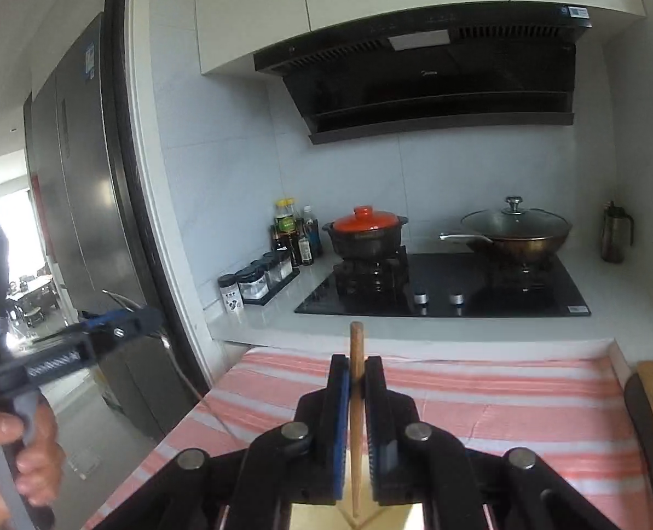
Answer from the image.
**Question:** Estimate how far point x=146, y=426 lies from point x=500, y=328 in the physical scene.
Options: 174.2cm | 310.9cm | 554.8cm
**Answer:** 174.2cm

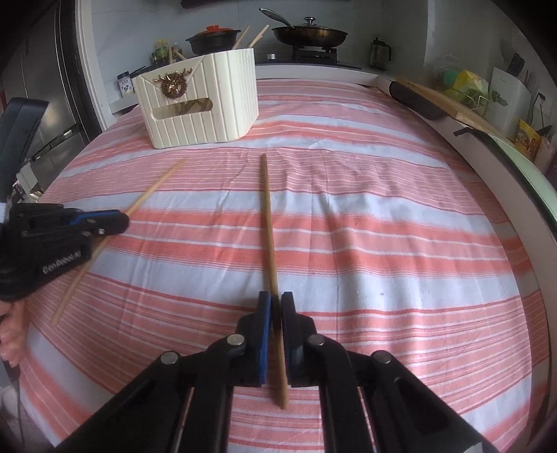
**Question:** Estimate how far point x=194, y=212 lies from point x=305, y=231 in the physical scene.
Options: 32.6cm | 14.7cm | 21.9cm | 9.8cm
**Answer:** 9.8cm

